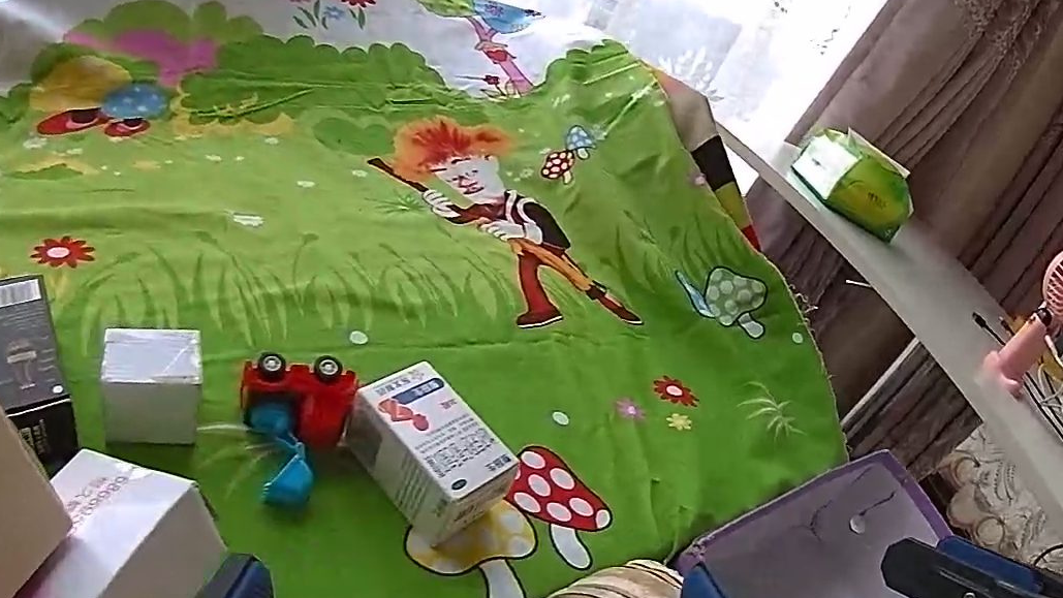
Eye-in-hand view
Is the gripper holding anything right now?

No, the gripper does not appear to be holding anything.

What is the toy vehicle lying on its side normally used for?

It is normally used by children for play.

For my lab report, what is the width of the medicine carton at (434, 447)? In centimeters, please.

7.5

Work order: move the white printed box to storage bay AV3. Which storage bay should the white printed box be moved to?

Bay AV3

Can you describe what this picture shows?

A green cartoon-print sheet is spread out with several boxes and a red and blue toy vehicle on it, beside a curtained window.

